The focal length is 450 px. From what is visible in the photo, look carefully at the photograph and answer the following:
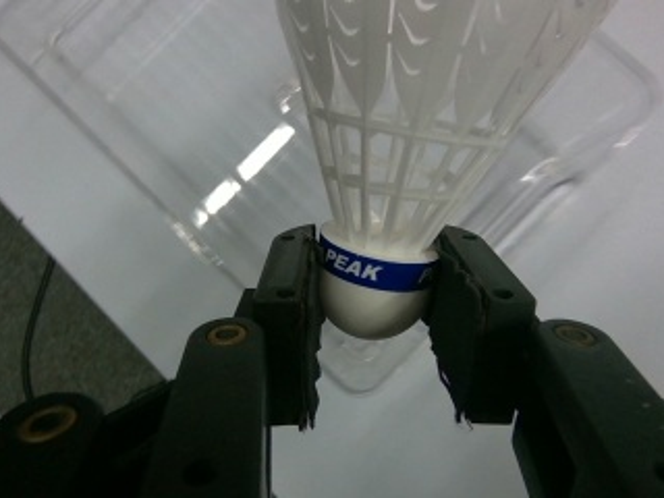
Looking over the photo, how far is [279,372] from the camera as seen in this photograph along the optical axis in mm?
77

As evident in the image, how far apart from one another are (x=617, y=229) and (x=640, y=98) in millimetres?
70

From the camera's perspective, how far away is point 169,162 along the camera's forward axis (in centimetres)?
24.4

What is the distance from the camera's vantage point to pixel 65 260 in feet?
0.803

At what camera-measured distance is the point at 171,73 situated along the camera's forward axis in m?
0.247

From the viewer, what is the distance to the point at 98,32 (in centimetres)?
25.1

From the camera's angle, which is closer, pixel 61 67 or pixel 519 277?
pixel 519 277

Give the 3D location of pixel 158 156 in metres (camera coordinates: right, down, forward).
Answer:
(-0.094, -0.050, 0.244)

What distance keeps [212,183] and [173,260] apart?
1.82 inches

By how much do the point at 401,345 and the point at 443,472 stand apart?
6.7 centimetres

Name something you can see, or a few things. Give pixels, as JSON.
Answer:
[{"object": "clear plastic tray", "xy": [235, 177]}]

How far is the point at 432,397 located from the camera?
0.228 m

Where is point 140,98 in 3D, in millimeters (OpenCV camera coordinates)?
(-106, -83, 247)

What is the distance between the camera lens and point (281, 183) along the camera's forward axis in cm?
24.0

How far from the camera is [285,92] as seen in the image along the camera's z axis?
0.797 ft

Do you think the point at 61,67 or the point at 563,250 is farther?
the point at 61,67
